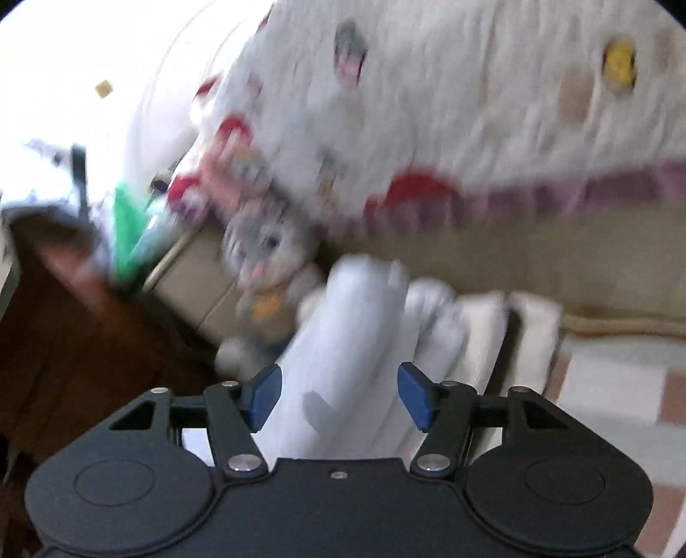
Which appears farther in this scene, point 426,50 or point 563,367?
point 563,367

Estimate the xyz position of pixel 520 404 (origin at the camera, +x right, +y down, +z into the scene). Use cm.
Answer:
(5.1, 3.0, 7.5)

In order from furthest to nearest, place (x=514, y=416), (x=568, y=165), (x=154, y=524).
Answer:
(x=568, y=165) > (x=514, y=416) > (x=154, y=524)

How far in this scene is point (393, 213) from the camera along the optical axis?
0.472m

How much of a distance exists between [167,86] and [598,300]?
122.7 cm

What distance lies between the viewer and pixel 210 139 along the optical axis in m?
0.690

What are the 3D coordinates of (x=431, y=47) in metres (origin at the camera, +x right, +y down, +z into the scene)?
(0.089, -0.239, 0.226)

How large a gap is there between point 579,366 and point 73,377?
2.413 feet

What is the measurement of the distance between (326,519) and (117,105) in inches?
47.36

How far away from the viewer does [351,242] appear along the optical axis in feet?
2.025

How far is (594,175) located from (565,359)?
9.10 inches

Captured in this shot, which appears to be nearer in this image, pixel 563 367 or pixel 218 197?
pixel 563 367

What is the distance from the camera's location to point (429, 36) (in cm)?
21.7

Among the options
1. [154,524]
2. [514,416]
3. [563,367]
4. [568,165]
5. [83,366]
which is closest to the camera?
[154,524]

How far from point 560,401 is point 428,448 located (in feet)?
1.151

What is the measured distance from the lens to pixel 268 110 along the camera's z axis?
49.5 cm

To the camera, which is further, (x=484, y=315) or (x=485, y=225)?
(x=485, y=225)

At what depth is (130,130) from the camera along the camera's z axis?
751mm

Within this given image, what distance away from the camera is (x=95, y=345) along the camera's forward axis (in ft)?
1.298

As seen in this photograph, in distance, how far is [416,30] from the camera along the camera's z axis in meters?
0.221

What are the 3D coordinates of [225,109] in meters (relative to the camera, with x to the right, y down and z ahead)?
(-0.259, -0.429, 0.604)

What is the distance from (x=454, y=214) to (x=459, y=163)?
0.084 m

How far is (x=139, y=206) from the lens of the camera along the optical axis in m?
0.600
